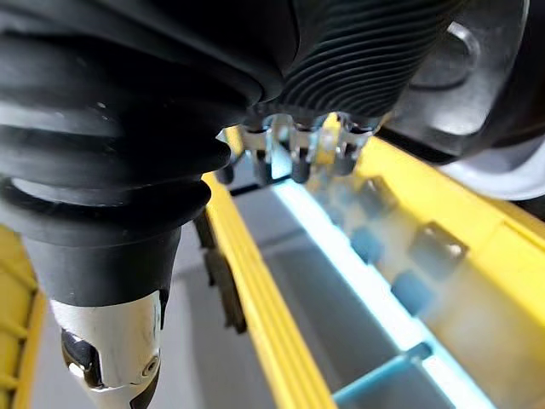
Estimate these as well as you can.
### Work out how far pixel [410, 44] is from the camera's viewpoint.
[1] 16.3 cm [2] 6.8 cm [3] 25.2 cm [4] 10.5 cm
2

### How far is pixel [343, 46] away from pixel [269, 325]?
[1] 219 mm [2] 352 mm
2

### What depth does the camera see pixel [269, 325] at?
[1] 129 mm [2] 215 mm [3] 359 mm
3

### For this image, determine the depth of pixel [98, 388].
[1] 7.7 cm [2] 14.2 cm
1

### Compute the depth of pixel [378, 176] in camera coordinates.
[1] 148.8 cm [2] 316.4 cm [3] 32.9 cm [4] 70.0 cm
4

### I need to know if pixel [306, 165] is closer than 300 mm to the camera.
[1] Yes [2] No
1

